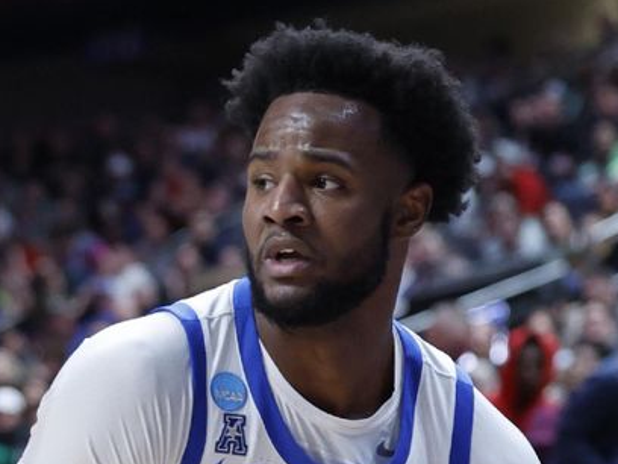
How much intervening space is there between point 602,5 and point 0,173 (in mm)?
7311

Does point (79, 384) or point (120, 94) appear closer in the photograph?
point (79, 384)

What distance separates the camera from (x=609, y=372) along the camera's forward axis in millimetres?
15980

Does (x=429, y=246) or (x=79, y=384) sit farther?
(x=429, y=246)

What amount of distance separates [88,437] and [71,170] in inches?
1274

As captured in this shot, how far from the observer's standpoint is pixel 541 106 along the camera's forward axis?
29.3 m

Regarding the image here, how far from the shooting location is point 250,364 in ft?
22.9

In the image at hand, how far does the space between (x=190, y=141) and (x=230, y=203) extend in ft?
15.7

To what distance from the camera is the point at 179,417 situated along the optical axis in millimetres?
6716

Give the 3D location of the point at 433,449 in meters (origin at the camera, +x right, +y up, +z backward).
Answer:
(0.23, -0.39, -7.28)

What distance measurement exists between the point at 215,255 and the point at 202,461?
75.2 ft

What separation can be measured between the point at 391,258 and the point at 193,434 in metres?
0.51

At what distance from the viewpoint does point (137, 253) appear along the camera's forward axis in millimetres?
33197

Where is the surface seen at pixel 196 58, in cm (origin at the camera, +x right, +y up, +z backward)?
(-136, 209, -4829)

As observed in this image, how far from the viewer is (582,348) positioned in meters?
19.1

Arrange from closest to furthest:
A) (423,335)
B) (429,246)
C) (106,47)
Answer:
(423,335)
(429,246)
(106,47)

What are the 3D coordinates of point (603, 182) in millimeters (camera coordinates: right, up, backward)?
(1817, 304, -24744)

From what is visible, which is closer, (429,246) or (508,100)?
(429,246)

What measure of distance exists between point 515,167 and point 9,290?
801cm

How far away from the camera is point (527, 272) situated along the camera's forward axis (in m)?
24.0

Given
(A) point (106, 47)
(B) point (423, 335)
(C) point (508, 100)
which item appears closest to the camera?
(B) point (423, 335)

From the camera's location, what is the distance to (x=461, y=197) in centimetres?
737

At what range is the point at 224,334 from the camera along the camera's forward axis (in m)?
7.03
